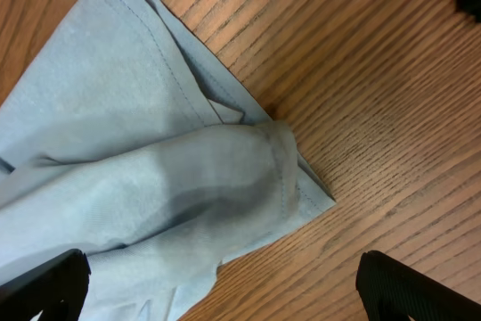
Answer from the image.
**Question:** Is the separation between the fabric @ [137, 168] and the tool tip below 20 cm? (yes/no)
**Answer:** Yes

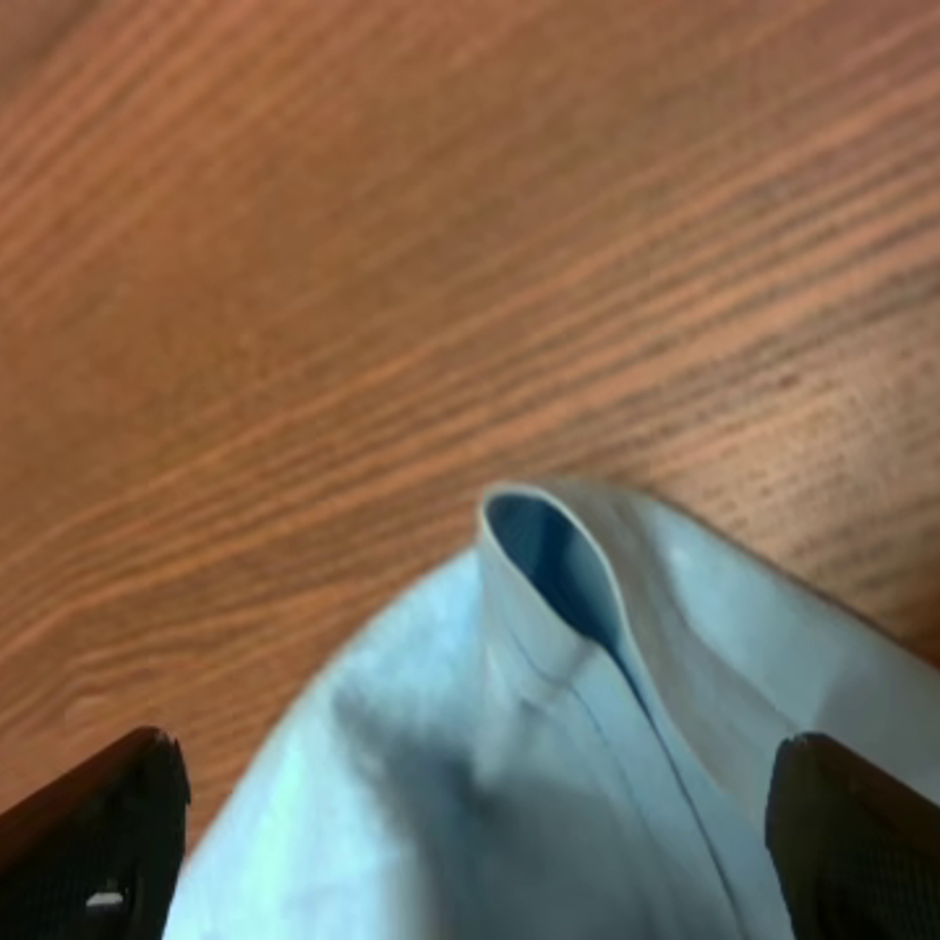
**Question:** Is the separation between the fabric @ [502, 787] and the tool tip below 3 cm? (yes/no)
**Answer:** No

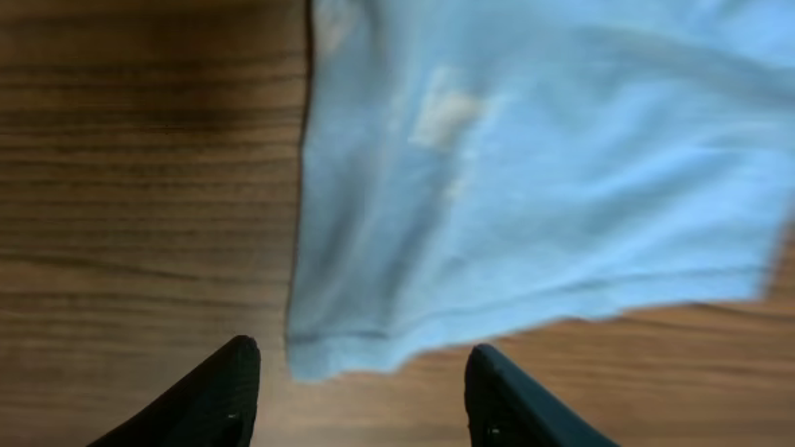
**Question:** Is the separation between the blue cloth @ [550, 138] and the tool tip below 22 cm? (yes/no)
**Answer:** Yes

